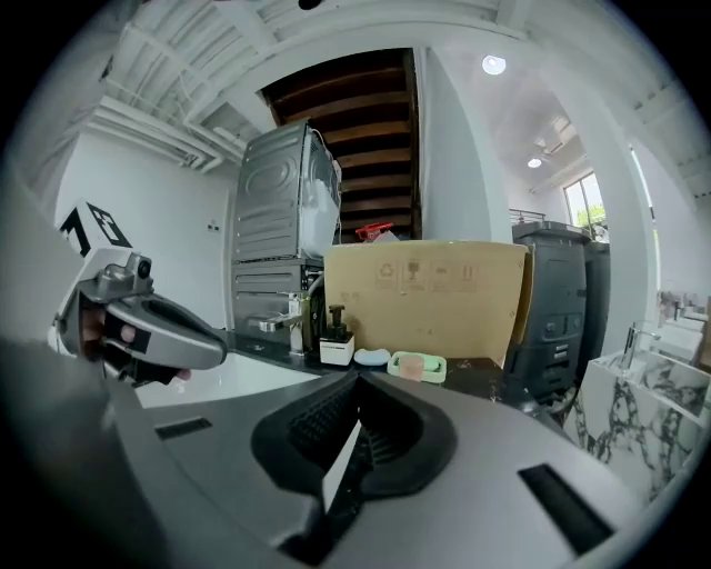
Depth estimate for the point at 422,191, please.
It's about 187.0 centimeters away.
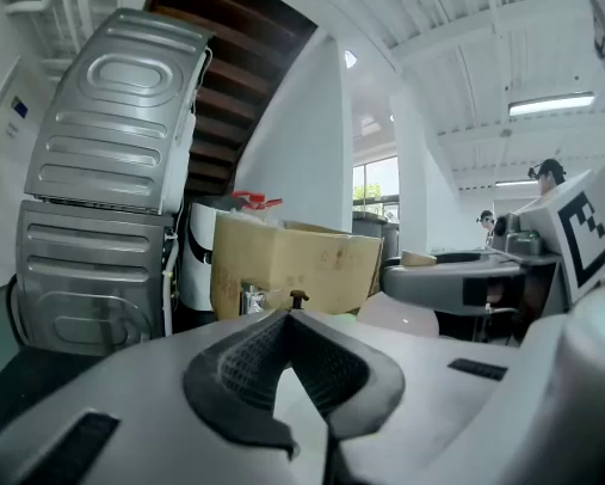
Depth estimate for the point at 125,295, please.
It's about 39.4 centimeters away.
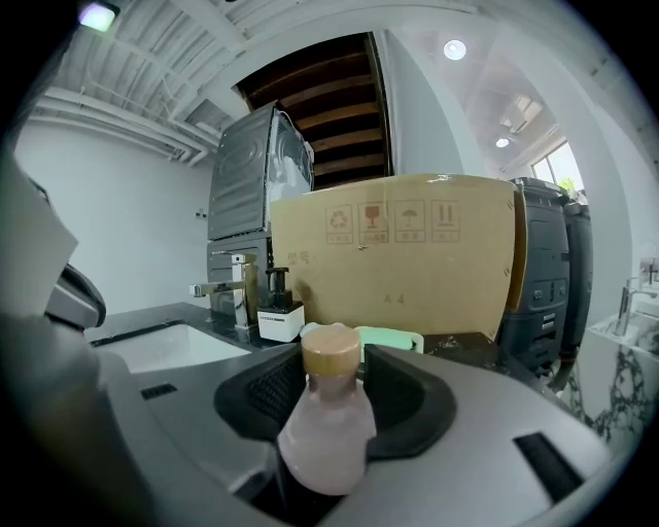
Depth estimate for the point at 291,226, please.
It's about 30.9 centimeters away.
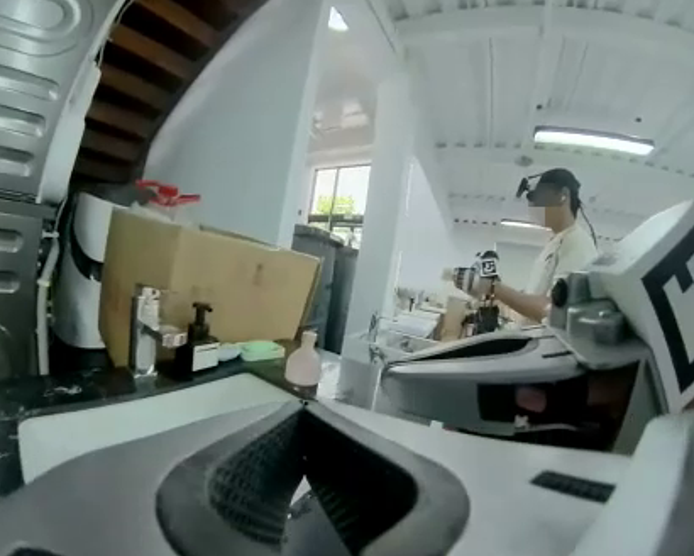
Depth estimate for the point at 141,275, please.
It's about 46.8 centimeters away.
